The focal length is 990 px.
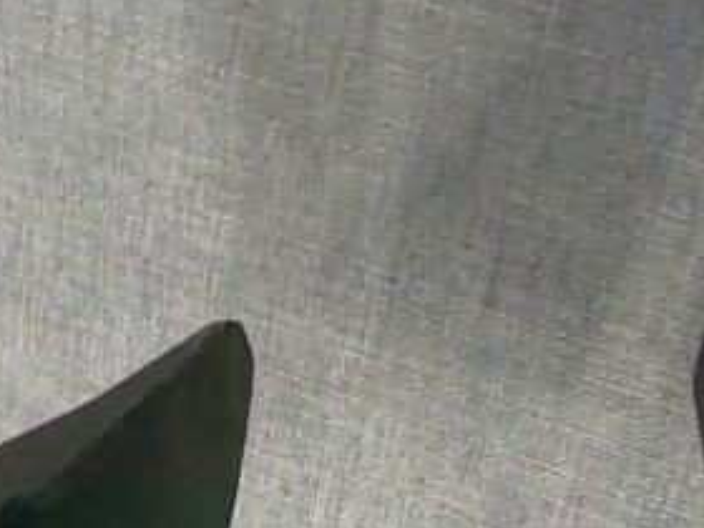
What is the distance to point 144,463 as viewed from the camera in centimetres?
11.0

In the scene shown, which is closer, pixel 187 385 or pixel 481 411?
pixel 187 385

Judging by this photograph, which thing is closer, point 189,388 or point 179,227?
point 189,388

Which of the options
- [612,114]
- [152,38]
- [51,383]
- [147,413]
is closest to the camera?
[147,413]

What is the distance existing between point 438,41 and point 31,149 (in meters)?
0.08

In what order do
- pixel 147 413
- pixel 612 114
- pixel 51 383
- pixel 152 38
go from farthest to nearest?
1. pixel 51 383
2. pixel 152 38
3. pixel 612 114
4. pixel 147 413

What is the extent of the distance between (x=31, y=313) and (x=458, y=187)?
8.8 cm

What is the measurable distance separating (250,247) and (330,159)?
23mm

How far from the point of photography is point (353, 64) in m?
0.15

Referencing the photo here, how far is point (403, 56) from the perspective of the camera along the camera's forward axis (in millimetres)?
150

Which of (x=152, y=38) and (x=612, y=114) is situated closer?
(x=612, y=114)

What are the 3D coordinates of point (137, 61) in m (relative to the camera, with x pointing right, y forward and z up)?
(-0.035, 0.166, 0.033)

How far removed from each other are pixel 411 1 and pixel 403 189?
0.03 meters

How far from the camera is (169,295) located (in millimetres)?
181

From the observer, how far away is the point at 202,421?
132mm

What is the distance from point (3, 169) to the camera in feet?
0.60

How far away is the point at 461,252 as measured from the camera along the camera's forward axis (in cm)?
15.9

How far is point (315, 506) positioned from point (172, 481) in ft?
0.24

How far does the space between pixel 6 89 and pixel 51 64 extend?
0.01 metres

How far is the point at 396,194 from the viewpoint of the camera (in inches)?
6.26

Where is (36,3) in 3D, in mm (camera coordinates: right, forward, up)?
(-52, 168, 43)

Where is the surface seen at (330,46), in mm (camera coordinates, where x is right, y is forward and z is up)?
(-3, 153, 34)

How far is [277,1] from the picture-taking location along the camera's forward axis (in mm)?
153
